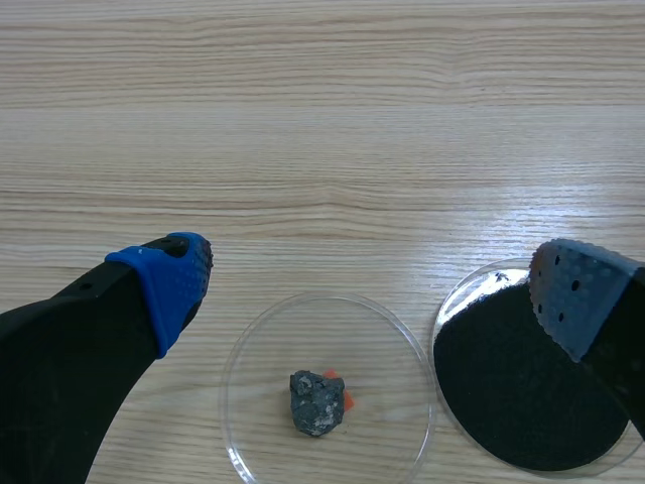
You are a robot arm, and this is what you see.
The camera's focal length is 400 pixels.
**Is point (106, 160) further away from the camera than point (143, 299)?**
yes

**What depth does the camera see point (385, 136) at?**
235 millimetres

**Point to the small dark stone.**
(318, 402)

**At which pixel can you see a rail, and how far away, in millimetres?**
rail not found

